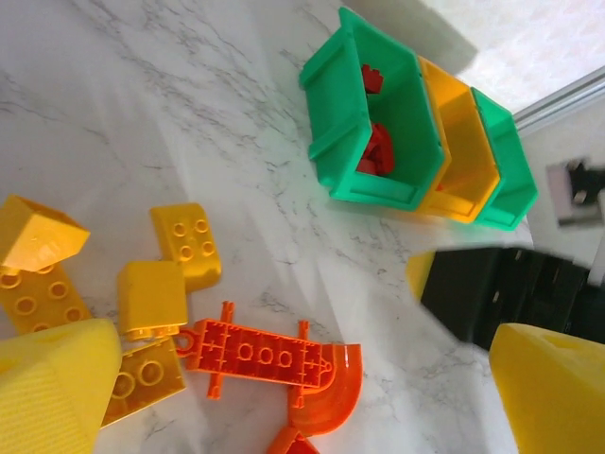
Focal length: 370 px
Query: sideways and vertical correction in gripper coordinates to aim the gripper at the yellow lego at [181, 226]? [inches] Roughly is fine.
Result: 3 in left; 2 in down.
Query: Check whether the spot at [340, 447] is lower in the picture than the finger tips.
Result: Yes.
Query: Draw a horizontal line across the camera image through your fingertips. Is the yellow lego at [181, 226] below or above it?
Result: Above.
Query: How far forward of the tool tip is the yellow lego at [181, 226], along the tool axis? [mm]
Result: 144 mm.
